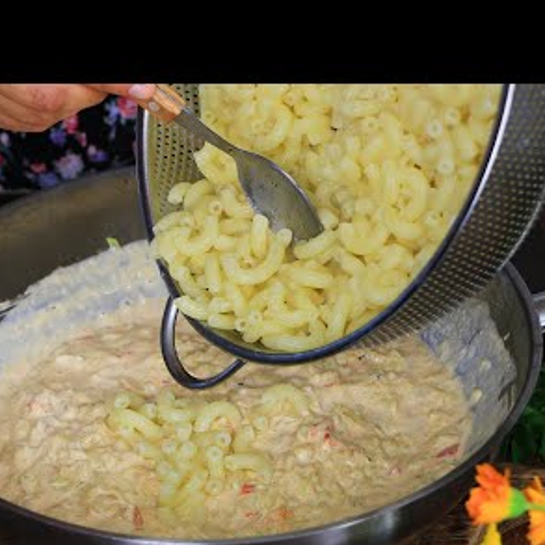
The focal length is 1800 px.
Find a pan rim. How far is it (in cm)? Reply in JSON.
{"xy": [177, 542], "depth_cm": 72.7}
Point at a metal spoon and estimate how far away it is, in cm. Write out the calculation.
Position in the image: (248, 170)
Endpoints: (155, 93), (319, 233)
Apparent size = √((319 - 155)² + (233 - 93)²) = 216 px
True size ≈ 10.0 cm
Depth = focal length · true size / apparent size = 1800 · 10.0 / 216 = 83.3 cm
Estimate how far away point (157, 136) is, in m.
0.858
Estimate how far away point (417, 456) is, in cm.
85.7
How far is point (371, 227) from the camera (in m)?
0.802
